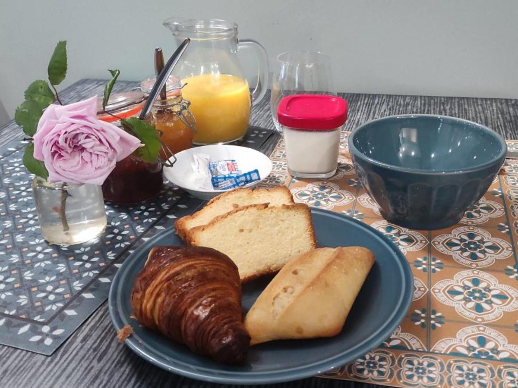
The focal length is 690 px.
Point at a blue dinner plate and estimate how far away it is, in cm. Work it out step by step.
Location: (282, 353)
Endpoints: (127, 340), (412, 291)
Apparent span = sqrt((412 - 127)^2 + (340 - 291)^2) = 289 px
Real span ≈ 22.1 cm
Depth = focal length * real span / apparent span = 690 * 22.1 / 289 = 52.8 cm
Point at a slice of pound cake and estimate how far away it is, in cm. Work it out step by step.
Location: (258, 237)
Endpoints: (187, 242), (313, 232)
Apparent span = sqrt((313 - 187)^2 + (242 - 232)^2) = 126 px
Real span ≈ 11.7 cm
Depth = focal length * real span / apparent span = 690 * 11.7 / 126 = 64.1 cm
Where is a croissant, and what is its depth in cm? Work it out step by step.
Location: (193, 301)
Endpoints: (147, 256), (246, 352)
Apparent span = sqrt((246 - 147)^2 + (352 - 256)^2) = 138 px
Real span ≈ 10.3 cm
Depth = focal length * real span / apparent span = 690 * 10.3 / 138 = 51.5 cm
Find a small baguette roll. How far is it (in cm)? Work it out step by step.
Location: (309, 295)
Endpoints: (250, 341), (371, 251)
Apparent span = sqrt((371 - 250)^2 + (341 - 251)^2) = 151 px
Real span ≈ 11.7 cm
Depth = focal length * real span / apparent span = 690 * 11.7 / 151 = 53.5 cm
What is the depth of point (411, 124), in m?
0.78
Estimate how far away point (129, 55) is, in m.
1.23
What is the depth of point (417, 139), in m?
0.79
